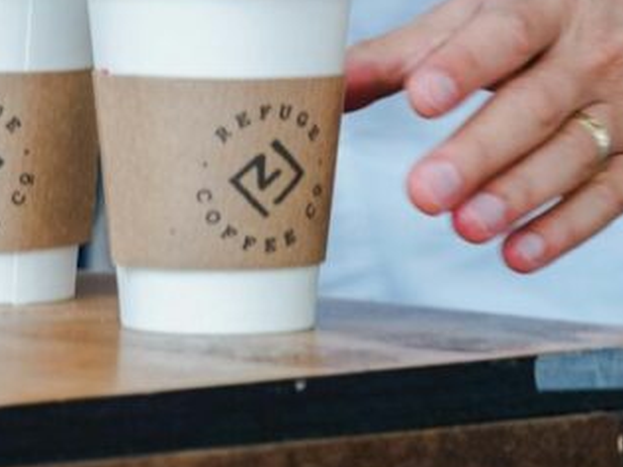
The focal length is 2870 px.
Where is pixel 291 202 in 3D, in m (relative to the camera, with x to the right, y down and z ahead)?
(-0.01, -0.01, 1.03)

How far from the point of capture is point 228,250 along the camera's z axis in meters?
1.02

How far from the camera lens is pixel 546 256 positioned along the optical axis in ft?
3.67

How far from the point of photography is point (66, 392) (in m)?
0.88

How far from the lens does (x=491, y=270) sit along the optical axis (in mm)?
1566

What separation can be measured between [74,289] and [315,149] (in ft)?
0.55

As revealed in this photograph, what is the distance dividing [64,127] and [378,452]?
24cm

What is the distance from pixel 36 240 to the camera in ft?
3.65

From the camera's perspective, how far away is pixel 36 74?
1.09 m

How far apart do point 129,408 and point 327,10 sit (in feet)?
0.64

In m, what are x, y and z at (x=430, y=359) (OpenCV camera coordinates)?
(0.04, 0.04, 0.97)

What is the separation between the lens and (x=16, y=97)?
1.09 meters

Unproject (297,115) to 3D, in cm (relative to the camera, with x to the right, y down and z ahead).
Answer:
(-1, -4, 102)

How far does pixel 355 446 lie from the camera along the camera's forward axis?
93 centimetres

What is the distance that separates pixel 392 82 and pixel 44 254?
0.16 metres

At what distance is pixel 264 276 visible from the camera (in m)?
1.03
